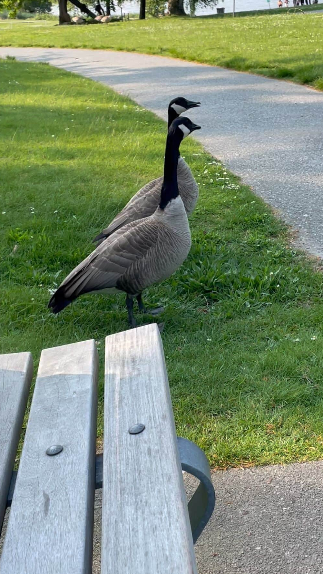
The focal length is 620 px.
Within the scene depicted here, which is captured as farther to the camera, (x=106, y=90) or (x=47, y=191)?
(x=106, y=90)

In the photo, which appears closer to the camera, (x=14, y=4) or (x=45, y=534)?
(x=45, y=534)

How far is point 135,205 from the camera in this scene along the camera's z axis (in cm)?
430

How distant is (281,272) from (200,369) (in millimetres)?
1258

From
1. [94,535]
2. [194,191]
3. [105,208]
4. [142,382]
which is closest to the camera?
[142,382]

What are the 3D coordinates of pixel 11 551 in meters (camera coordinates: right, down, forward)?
(-0.30, 0.52, 1.22)

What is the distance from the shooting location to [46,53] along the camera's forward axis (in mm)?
20564

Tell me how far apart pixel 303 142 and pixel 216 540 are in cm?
627

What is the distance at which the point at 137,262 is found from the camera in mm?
3550

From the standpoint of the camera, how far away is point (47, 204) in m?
5.74

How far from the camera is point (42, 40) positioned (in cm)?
2477

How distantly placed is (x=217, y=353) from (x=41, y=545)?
7.22 feet

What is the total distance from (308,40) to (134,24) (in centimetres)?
1601

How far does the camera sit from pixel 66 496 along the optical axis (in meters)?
1.34

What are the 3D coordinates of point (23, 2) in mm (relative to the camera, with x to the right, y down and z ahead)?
(-9545, -19734, 43236)

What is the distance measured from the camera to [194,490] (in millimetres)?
2431

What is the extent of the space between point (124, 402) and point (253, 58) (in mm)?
13176

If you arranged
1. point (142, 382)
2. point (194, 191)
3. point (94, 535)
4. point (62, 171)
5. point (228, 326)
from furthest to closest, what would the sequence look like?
point (62, 171), point (194, 191), point (228, 326), point (94, 535), point (142, 382)

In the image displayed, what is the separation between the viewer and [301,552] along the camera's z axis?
2077mm

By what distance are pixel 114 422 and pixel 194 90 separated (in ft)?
35.2

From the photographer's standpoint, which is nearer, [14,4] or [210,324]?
[210,324]

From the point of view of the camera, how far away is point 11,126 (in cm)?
900

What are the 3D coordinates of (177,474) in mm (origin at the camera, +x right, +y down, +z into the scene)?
(34, 404, 1331)
